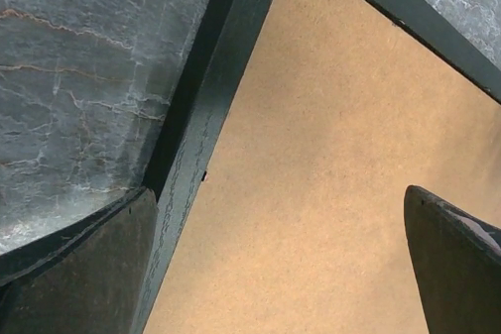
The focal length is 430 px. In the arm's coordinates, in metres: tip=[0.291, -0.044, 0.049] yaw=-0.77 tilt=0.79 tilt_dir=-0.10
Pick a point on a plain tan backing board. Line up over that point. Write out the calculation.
Plain tan backing board: at (359, 120)
Where the gripper would land: (226, 164)
Error right in the image ≈ 0.078 m
Error up in the image ≈ -0.001 m
Image right, in the arm's axes = (cos(yaw), sin(yaw)) = (cos(-0.77), sin(-0.77)) = (0.718, -0.696)
Image up, in the arm's axes = (-sin(yaw), cos(yaw)) = (0.696, 0.718)
Move = error right * image right + error up * image up = 0.078 * (0.718, -0.696) + (-0.001) * (0.696, 0.718) = (0.055, -0.055) m
Target = tip + move = (0.291, -0.044) + (0.055, -0.055) = (0.346, -0.099) m
Distance to move = sqrt(0.055^2 + (-0.055)^2) = 0.078 m
Lined up before the move (within 0.02 m)? 0.078 >= 0.02, so no
